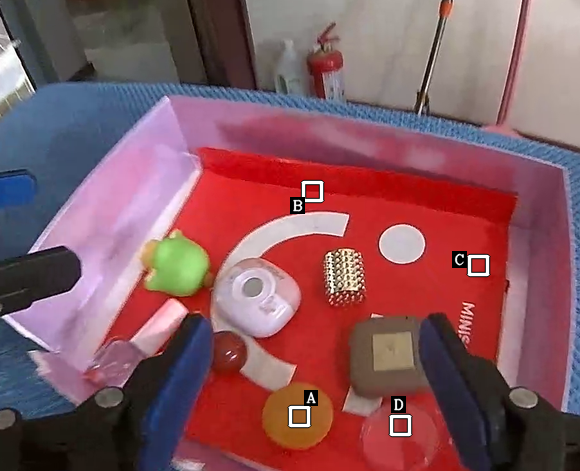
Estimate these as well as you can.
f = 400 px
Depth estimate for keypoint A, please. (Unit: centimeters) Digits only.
19.6

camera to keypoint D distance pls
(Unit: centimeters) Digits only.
19.6

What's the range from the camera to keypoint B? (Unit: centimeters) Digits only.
30.7

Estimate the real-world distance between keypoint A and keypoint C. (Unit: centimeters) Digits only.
15.4

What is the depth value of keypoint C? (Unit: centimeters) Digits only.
24.7

